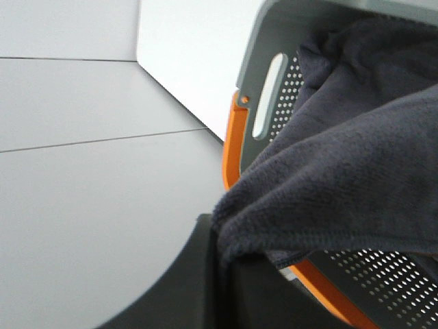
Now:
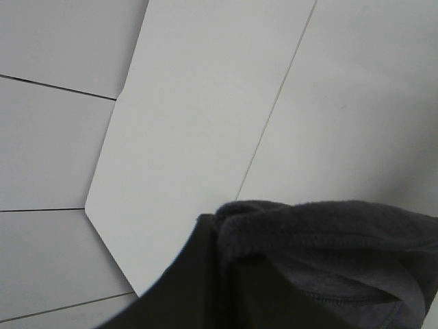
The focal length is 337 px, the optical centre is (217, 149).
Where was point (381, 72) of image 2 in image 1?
out of view
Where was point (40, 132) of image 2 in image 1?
out of view
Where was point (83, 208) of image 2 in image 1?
[136, 61]
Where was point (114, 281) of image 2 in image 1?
[182, 120]
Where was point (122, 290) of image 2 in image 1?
[192, 128]
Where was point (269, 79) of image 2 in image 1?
out of view
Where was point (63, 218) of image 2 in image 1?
[118, 69]
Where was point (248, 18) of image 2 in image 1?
out of view
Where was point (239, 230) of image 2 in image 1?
on the gripper
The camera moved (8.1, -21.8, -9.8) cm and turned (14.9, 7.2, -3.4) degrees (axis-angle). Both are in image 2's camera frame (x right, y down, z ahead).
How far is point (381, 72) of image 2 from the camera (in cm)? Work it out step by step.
Match in image 1: out of view, so can't triangulate
Estimated depth ≈ 48.7 cm
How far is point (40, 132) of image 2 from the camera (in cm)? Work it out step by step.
Match in image 1: out of view, so can't triangulate
Estimated depth ≈ 97.1 cm
